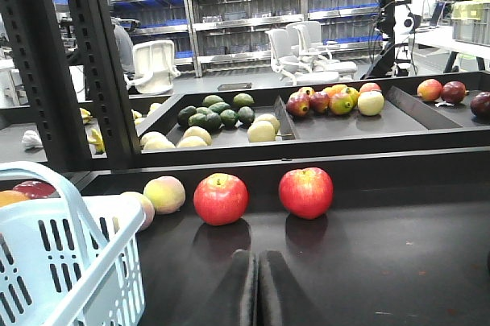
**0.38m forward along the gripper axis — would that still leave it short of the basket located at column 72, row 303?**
no

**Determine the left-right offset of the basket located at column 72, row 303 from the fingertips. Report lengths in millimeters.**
left by 145mm

